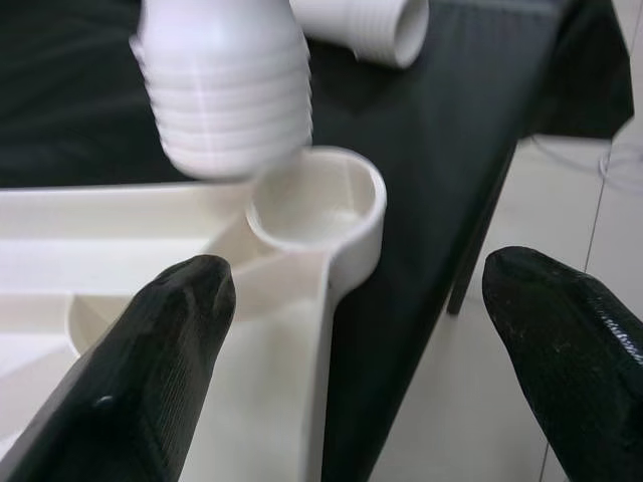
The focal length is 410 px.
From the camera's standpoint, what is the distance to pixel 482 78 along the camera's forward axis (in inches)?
10.28

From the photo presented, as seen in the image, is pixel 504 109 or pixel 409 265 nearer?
pixel 409 265

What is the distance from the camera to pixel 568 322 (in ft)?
0.229

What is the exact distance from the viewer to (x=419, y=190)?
0.200m

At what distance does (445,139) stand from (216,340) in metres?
0.181

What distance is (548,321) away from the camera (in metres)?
0.075

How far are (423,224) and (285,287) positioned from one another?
0.259ft

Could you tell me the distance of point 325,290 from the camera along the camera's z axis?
0.430 ft

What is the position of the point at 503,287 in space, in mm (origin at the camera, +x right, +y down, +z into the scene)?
(41, 11, 92)

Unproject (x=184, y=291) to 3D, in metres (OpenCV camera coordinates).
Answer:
(-0.026, 0.010, 0.076)

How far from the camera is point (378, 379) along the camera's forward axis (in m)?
0.141

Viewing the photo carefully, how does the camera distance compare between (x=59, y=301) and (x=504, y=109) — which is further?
(x=504, y=109)

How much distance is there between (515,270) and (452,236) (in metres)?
0.094

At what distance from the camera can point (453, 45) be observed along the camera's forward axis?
291mm

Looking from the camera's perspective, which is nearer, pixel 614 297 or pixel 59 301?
pixel 614 297

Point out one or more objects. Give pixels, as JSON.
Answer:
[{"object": "socket", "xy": [316, 197]}]

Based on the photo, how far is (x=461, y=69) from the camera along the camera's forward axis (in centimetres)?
27.0

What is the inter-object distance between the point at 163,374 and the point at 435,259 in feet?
0.438
